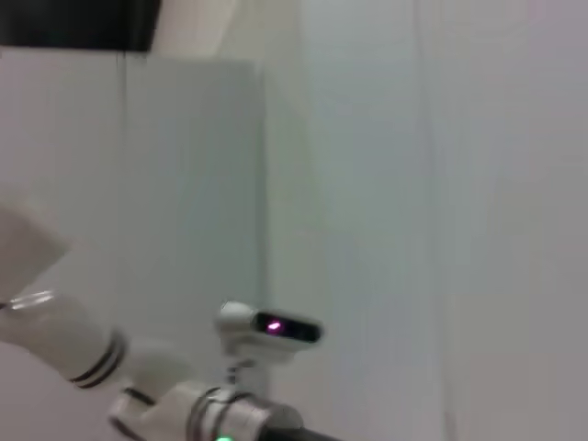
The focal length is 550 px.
[request] For this photo, is the spot at column 303, row 393 or the spot at column 555, row 307 closer to the camera?
[reply] spot at column 555, row 307
[request] what depth is the spot at column 439, row 239 at
Answer in mm. Leave out the unit.
[reply] 729
[request] At what distance from the camera does the spot at column 465, row 351 appear in mm? Leave out the unit.
[reply] 687
[request] How far does the camera sit from the spot at column 173, row 90 in mm? Leave out the unit.
[reply] 1325
[request] What's the range from the camera to the spot at column 322, row 157 in mm? Leave out the unit.
[reply] 1063
[request] What's the distance to the spot at column 37, row 93 from the camera position in mm? Leave out the unit.
[reply] 1242
